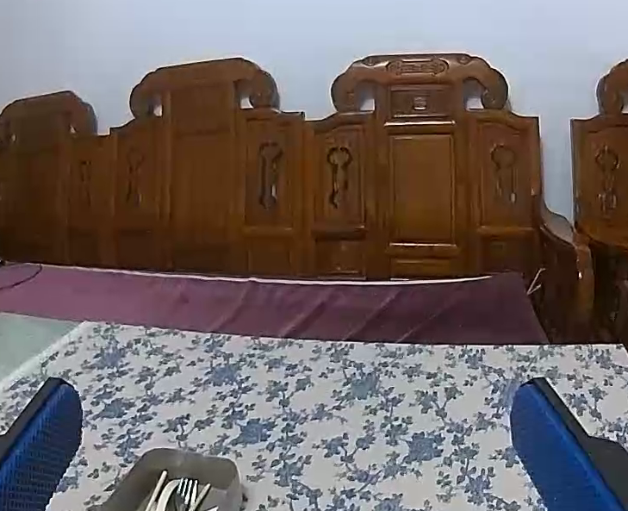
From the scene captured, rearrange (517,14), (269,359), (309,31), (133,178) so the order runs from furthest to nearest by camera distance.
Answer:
(133,178) → (309,31) → (517,14) → (269,359)

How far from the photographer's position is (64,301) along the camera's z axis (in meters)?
1.462

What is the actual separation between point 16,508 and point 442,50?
158.5 cm

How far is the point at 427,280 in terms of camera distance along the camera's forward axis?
1484 millimetres

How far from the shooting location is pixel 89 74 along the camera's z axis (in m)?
1.749

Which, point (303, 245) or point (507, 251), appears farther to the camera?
point (303, 245)

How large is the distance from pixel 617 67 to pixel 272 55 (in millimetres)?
1065

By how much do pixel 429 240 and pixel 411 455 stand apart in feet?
3.093

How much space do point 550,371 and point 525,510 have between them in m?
0.319

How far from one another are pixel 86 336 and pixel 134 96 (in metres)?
1.012

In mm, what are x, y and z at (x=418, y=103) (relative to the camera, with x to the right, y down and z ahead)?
(306, -440, 1488)

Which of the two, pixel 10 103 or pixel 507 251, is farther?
pixel 10 103

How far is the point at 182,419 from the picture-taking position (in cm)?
73.5

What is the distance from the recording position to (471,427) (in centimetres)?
67.7

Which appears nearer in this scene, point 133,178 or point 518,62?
point 518,62

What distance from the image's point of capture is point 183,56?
1.649m

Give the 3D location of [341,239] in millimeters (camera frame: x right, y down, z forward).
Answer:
(81, -45, 1567)

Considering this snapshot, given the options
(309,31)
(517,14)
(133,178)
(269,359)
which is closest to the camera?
(269,359)

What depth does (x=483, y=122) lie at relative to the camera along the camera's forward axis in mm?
1448

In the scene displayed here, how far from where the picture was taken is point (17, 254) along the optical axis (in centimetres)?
187.6

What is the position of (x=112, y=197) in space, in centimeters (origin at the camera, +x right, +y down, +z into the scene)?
(-70.3, -19.9, 175.6)

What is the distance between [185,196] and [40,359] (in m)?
0.884

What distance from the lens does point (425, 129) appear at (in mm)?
1494
